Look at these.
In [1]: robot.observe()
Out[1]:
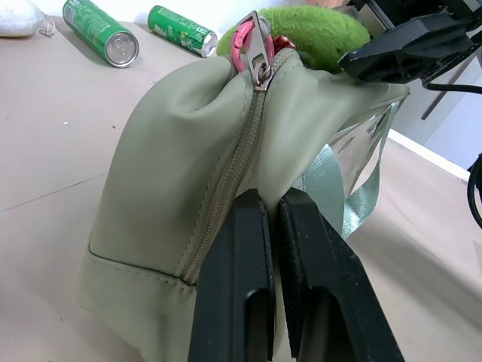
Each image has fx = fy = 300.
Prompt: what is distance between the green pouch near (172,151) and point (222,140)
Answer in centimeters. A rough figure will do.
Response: ~2 cm.

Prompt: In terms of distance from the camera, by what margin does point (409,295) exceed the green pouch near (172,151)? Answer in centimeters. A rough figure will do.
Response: ~17 cm.

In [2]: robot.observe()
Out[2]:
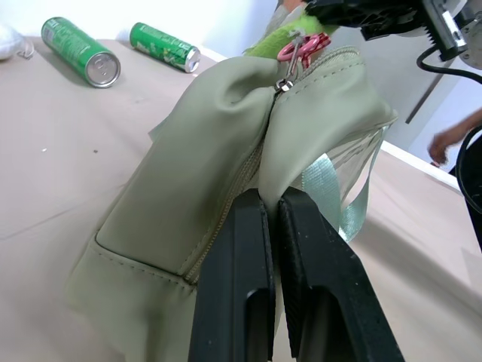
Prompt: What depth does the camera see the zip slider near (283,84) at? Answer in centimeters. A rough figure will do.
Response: ~11 cm.

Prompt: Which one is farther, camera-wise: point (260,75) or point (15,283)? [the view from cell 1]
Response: Point (15,283).

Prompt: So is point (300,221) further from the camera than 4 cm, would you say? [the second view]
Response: Yep.

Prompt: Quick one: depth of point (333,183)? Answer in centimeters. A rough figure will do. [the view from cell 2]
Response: ~11 cm.

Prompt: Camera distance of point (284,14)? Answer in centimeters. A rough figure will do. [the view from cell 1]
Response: ~12 cm.

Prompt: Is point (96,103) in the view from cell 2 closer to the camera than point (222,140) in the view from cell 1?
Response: Nope.

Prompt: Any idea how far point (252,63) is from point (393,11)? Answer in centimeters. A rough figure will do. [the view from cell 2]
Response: ~13 cm.

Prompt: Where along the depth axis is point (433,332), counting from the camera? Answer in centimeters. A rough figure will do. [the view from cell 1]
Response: ~25 cm.

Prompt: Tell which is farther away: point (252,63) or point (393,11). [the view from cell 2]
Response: Point (393,11).

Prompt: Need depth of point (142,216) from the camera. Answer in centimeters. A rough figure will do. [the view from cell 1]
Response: ~11 cm.

